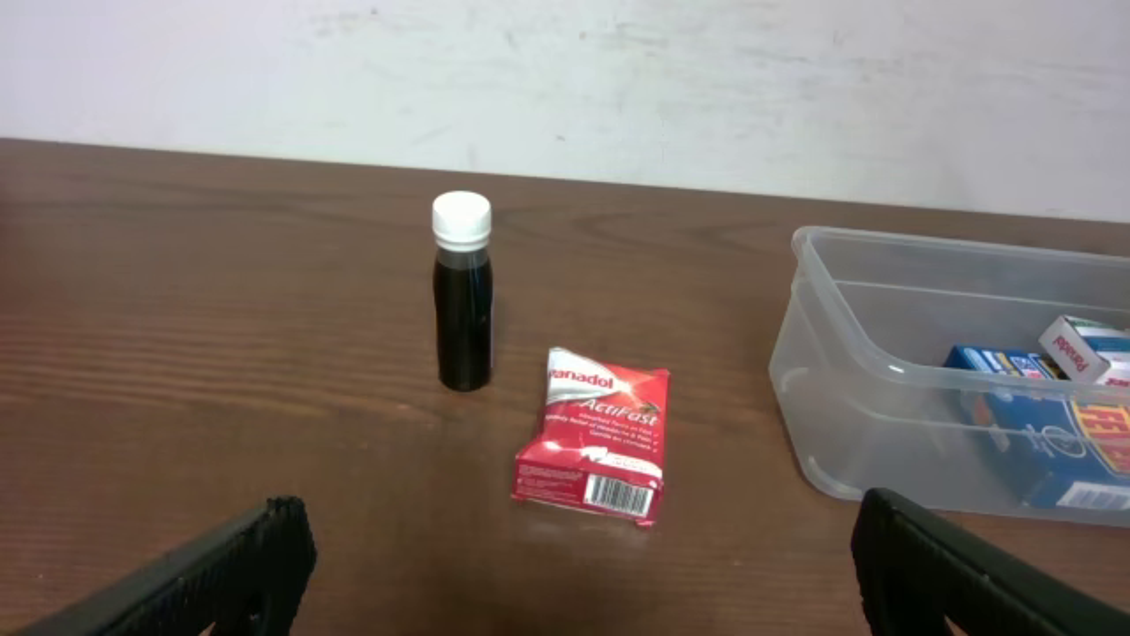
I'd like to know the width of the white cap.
2.8 centimetres.

